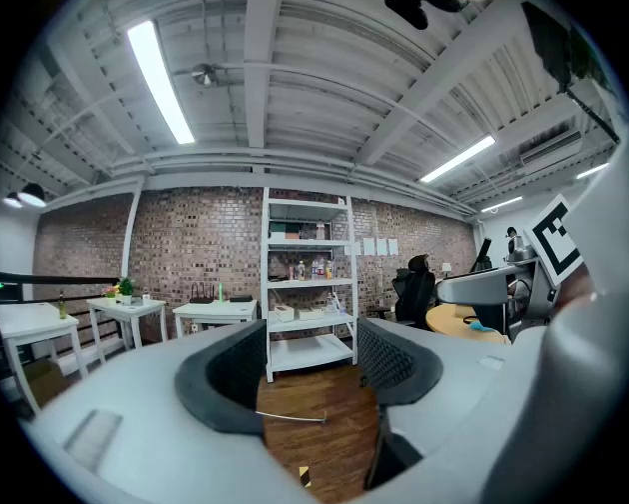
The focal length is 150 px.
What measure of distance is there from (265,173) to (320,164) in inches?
34.72

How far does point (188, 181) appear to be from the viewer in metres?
1.752

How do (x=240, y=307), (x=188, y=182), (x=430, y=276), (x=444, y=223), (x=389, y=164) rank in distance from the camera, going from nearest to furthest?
(x=430, y=276) → (x=240, y=307) → (x=188, y=182) → (x=389, y=164) → (x=444, y=223)

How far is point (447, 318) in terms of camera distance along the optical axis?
2.876ft

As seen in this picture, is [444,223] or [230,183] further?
[444,223]

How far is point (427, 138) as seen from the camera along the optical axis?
5.503 ft

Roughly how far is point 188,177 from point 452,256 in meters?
6.106

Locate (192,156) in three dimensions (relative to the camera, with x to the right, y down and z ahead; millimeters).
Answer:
(-1649, -1273, 1498)

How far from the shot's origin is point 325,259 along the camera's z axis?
2.221 meters

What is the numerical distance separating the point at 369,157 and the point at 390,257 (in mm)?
1740

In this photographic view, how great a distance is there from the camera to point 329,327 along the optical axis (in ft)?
6.921

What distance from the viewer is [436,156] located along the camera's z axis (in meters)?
2.025

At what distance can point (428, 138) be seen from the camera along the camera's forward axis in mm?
1671

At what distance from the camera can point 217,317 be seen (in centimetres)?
121.5

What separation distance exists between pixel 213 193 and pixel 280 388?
2.526 meters

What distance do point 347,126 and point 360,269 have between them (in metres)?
2.138

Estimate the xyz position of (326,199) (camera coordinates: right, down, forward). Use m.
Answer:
(0.205, -0.868, 2.409)

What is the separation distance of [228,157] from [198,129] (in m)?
0.642

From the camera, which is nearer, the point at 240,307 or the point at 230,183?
the point at 240,307

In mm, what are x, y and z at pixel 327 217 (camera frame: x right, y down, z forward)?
(185, -475, 2041)

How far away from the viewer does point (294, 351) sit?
1578mm

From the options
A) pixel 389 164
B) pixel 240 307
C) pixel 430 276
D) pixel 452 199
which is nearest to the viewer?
pixel 430 276

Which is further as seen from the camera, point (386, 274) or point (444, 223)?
point (444, 223)
